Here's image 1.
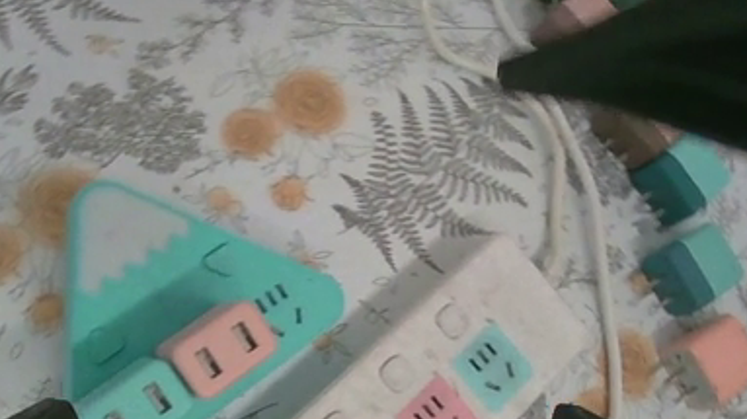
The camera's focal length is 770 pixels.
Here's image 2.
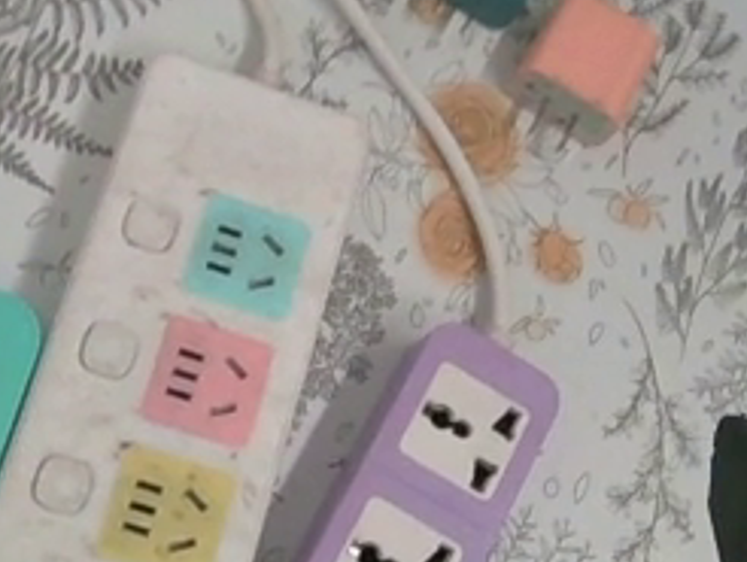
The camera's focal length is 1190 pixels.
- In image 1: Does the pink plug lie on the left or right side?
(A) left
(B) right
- (A)
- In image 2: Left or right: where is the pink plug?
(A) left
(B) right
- (B)
